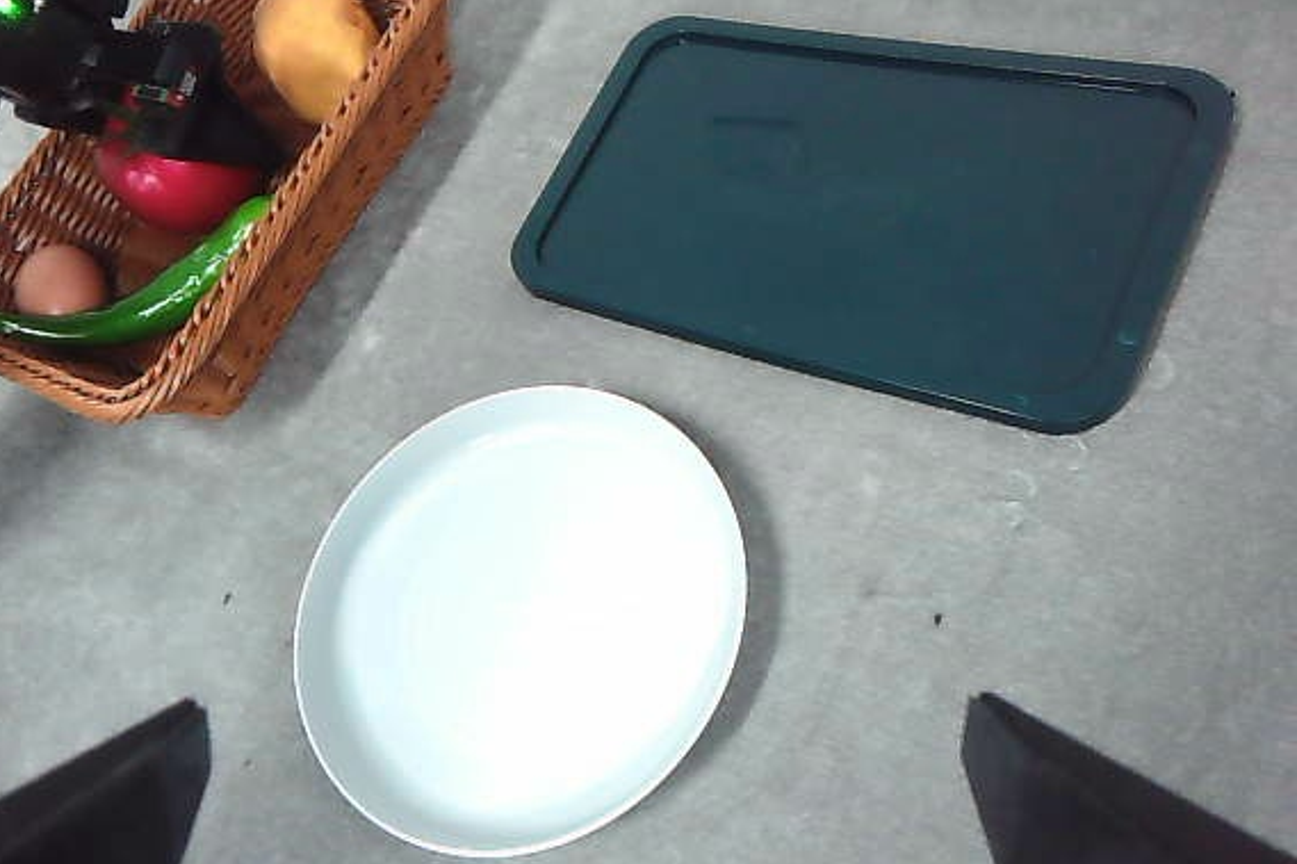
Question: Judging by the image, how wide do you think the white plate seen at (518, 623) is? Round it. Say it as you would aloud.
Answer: nineteen centimetres

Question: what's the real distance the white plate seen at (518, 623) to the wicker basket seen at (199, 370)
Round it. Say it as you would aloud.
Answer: nineteen centimetres

